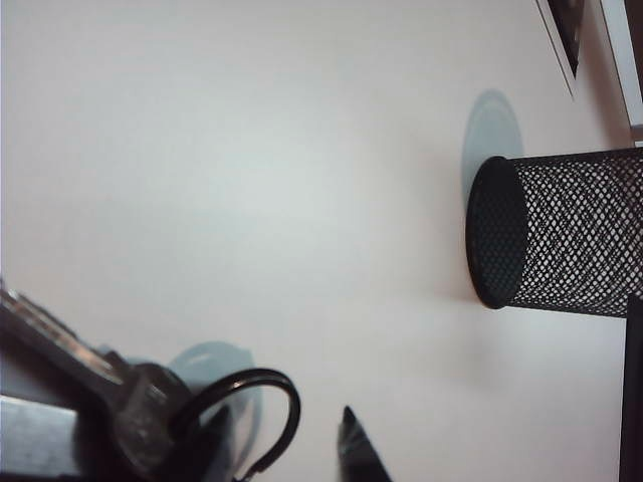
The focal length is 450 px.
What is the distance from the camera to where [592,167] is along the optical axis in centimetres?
21.2

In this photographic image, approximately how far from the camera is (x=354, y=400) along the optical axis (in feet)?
0.509

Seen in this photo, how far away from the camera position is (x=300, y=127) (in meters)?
0.133

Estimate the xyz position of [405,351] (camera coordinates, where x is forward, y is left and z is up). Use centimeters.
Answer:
(18.1, -3.0, -4.4)

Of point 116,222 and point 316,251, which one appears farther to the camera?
point 316,251

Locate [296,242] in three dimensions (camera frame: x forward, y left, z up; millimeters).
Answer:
(132, 10, 0)

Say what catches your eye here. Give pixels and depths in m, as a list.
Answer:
- keys (127, 417): 0.094 m

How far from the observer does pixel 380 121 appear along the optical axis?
6.47 inches

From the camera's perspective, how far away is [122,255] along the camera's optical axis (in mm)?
94

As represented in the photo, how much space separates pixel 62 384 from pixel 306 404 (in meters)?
0.071

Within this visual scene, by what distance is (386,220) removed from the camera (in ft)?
0.553

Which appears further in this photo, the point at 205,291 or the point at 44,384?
the point at 205,291

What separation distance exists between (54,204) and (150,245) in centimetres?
2.0

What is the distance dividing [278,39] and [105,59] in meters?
0.051

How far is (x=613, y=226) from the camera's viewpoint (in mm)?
212

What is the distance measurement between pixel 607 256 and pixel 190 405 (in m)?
0.200

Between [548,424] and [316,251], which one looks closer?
[316,251]

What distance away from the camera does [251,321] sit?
0.394 ft
